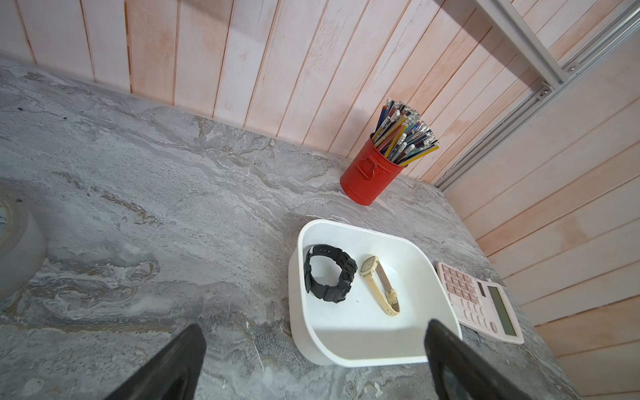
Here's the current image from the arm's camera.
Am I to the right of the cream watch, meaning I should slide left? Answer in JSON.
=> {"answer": false}
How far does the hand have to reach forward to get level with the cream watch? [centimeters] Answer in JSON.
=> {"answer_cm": 18.9}
